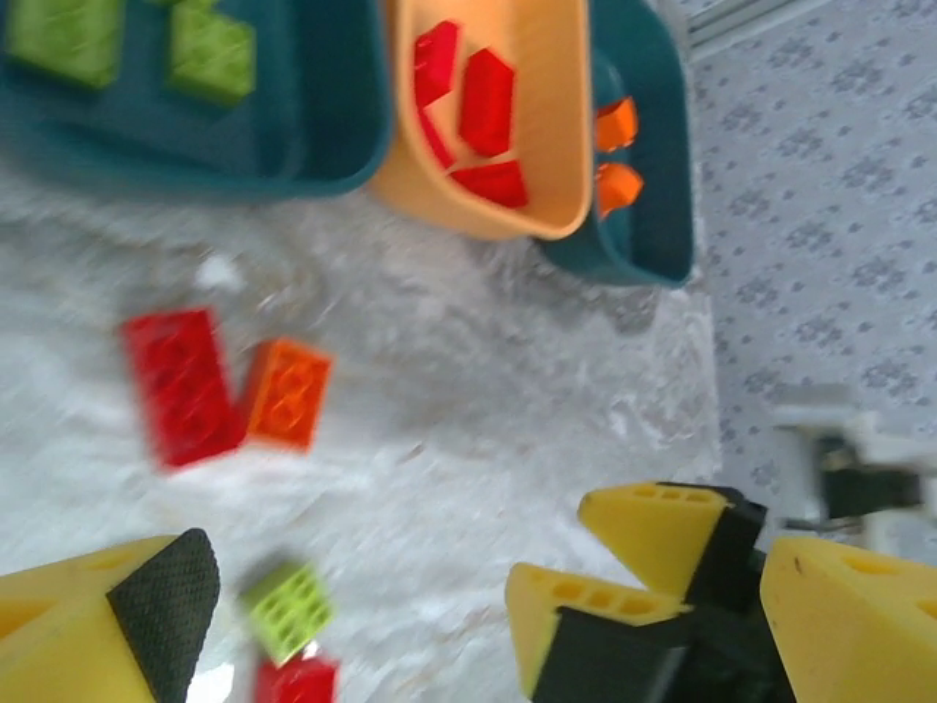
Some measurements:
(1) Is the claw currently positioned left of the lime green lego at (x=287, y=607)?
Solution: nope
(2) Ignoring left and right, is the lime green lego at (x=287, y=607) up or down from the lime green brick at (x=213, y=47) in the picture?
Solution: down
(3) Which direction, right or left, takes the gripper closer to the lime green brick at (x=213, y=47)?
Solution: left
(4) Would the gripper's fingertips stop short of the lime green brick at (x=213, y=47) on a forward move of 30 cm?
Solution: nope
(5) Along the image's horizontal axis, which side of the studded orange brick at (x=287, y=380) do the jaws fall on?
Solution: right
